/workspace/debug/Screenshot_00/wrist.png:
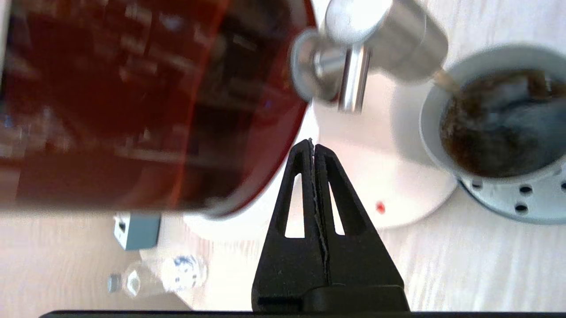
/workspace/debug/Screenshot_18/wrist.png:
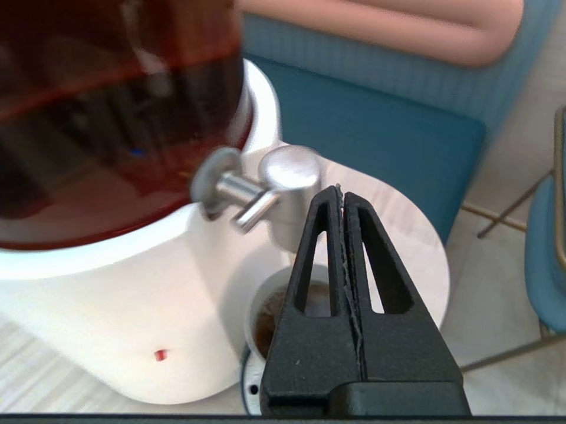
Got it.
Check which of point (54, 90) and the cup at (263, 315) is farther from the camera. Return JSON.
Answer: {"answer": "cup at (263, 315)"}
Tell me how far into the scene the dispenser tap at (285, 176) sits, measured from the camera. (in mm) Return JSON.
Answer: {"answer_mm": 168}
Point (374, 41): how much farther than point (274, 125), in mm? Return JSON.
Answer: {"answer_mm": 798}
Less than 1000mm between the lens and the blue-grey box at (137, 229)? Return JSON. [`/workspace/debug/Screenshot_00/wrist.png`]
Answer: {"answer": true}
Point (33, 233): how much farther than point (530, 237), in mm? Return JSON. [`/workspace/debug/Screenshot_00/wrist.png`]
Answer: {"answer_mm": 627}
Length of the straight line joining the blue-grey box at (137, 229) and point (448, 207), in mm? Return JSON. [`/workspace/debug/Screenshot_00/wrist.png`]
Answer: {"answer_mm": 830}
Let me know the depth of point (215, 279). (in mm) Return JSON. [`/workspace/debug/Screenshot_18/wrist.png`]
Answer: {"answer_mm": 246}
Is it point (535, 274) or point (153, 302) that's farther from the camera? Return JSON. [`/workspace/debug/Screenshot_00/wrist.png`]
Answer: {"answer": "point (153, 302)"}
